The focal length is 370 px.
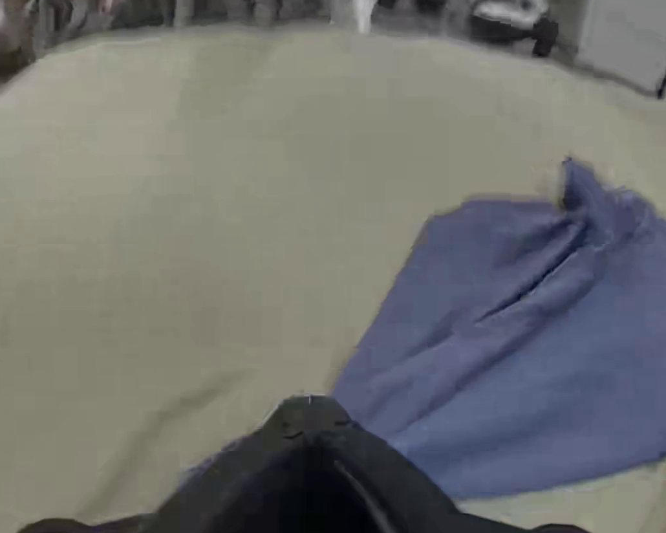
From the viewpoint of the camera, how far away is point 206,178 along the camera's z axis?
0.364m

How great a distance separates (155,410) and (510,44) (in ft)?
10.187

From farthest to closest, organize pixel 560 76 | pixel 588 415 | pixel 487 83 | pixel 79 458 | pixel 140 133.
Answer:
pixel 560 76 > pixel 487 83 > pixel 140 133 > pixel 588 415 > pixel 79 458

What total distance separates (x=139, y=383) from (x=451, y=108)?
532 mm

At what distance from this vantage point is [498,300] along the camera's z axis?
0.932 feet

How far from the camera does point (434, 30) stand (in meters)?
2.373

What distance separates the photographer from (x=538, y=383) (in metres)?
0.238

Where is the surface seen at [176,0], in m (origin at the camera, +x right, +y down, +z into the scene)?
(-0.420, -0.732, 0.774)

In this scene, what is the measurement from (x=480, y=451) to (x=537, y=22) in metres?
3.041

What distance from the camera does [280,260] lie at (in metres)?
0.303

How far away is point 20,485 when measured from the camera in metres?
0.158

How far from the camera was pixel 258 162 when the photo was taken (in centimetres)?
38.6

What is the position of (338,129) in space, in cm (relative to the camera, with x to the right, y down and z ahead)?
(0.9, -17.2, 44.3)

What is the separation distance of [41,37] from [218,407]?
1536mm

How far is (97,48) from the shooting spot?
67.7cm

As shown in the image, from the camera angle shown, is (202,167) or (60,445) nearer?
(60,445)

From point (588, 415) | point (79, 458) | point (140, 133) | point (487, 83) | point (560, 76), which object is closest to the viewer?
point (79, 458)

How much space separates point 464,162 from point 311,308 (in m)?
0.276

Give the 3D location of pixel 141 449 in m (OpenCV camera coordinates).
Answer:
(-0.119, 0.119, 0.195)

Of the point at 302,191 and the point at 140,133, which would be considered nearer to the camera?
the point at 302,191

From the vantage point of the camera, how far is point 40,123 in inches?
17.46

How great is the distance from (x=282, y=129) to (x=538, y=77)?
0.638 metres

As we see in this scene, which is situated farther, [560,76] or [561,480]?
[560,76]
